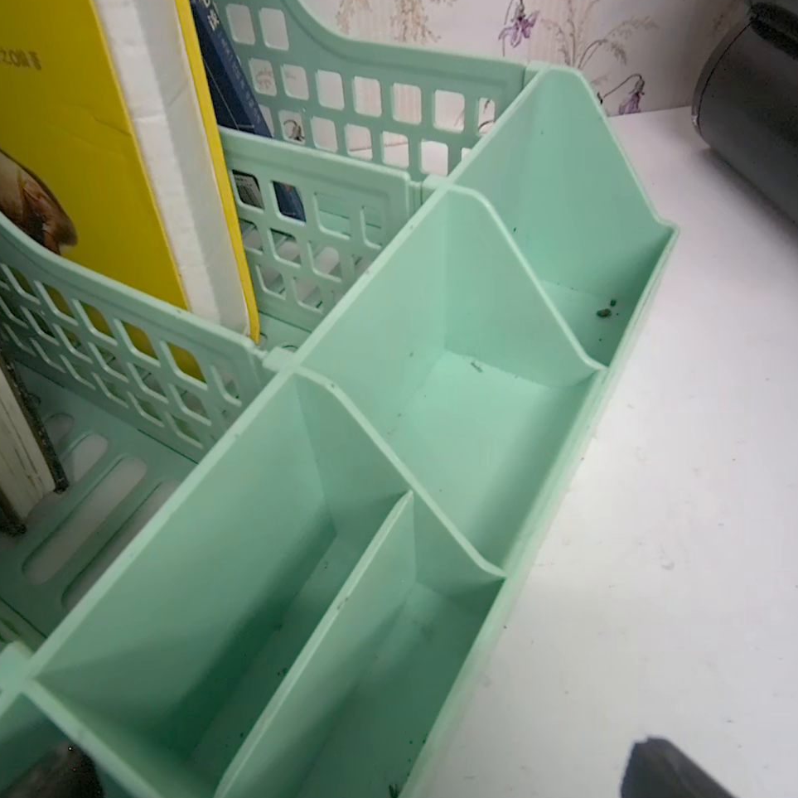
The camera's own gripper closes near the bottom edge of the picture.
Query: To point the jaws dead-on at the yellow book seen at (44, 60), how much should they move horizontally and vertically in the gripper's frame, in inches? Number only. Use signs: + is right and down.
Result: [-3.8, -4.4]
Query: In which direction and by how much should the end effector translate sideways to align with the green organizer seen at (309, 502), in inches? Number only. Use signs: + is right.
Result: -0.6
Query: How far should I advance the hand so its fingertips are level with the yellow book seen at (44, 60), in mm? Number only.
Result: 137
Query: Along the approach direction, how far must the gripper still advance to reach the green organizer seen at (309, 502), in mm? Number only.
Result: 74
